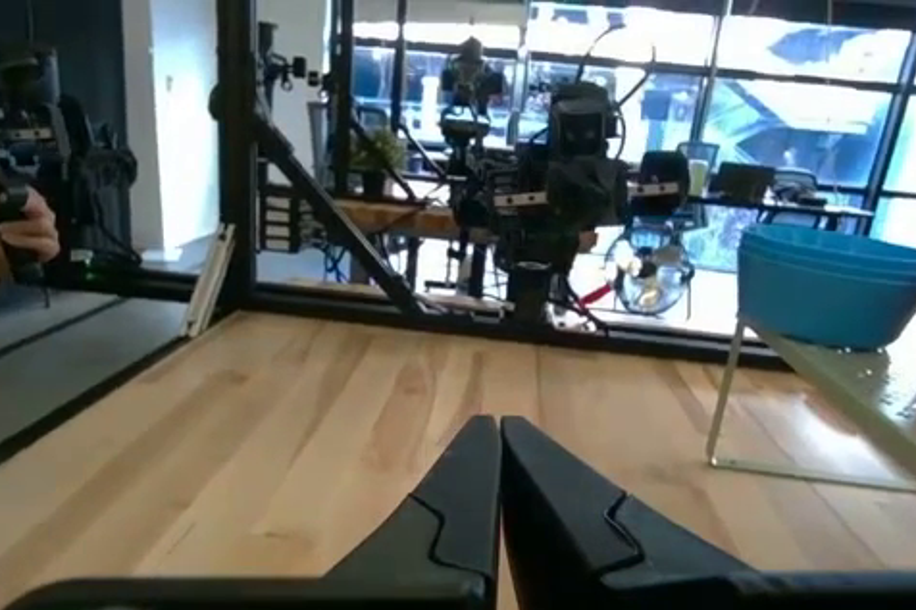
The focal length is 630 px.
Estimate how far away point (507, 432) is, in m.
0.098
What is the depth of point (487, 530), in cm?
6.7
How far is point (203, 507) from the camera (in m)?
0.401
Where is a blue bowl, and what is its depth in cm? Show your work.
Position in the image: (830, 308)
Endpoints: (827, 344), (836, 272)
Span in pixels = sqrt((836 - 827)^2 + (344 - 272)^2) = 73 px
Actual span: about 4.5 cm
Distance = focal length * actual span / span in pixels = 630 * 4.5 / 73 = 38.8 cm
